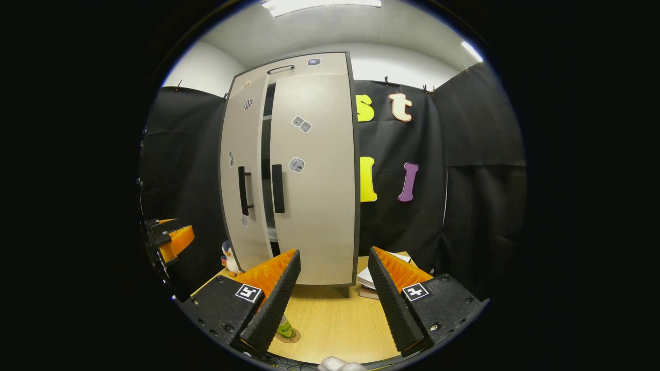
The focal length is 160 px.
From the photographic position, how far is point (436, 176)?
0.959 metres

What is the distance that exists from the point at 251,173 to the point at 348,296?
628 mm

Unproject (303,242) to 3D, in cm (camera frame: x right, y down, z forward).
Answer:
(-7.9, 15.0, 43.8)

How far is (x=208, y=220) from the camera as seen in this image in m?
0.779

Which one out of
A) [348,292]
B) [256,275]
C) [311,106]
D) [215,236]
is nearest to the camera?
[256,275]

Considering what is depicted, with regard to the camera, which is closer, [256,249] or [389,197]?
[256,249]

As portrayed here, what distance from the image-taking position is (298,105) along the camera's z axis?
37.0 centimetres

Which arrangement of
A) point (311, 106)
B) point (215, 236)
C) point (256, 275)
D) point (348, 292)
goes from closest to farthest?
point (256, 275) → point (311, 106) → point (348, 292) → point (215, 236)

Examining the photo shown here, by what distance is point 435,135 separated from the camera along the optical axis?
2.961 ft

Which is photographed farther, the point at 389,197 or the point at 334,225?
the point at 389,197

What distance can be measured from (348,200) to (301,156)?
0.185m

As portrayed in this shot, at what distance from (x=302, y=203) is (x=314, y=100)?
13.73 inches

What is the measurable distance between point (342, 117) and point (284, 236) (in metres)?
0.422

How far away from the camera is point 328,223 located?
16.92 inches

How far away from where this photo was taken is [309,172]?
0.403m

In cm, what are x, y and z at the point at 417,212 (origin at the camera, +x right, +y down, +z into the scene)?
(64.4, 12.2, 101.9)

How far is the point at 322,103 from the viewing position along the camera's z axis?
0.371 metres

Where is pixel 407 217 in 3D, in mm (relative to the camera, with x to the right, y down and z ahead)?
(560, 163, 1032)

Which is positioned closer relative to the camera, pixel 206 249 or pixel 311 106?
pixel 311 106

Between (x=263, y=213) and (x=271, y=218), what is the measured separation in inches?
1.28

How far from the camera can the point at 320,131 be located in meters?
0.385

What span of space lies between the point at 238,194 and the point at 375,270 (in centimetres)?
47.1

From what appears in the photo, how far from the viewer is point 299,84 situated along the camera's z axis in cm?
35.8
